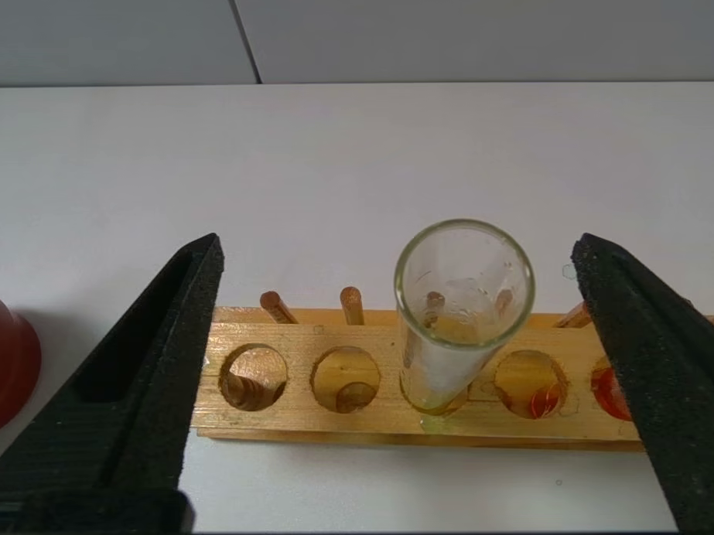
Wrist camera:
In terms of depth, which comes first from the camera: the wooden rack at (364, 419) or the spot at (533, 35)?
It looks like the wooden rack at (364, 419) is nearer.

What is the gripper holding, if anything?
Nothing.

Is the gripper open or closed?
Open.

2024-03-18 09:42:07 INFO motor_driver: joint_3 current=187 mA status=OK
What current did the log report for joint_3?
The log reported a current of 187 mA for joint_3.

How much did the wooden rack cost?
Can't tell from the photo.

